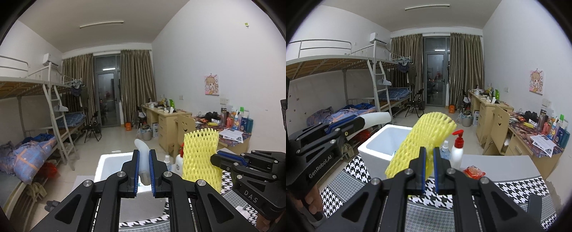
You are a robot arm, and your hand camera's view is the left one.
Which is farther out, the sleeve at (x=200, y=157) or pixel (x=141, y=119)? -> pixel (x=141, y=119)
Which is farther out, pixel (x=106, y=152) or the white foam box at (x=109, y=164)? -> pixel (x=106, y=152)
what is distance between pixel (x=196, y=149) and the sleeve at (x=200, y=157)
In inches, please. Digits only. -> 0.5
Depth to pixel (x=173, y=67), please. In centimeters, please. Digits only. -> 230.5
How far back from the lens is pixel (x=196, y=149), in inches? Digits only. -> 6.3
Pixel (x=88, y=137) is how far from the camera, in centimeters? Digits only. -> 290.3
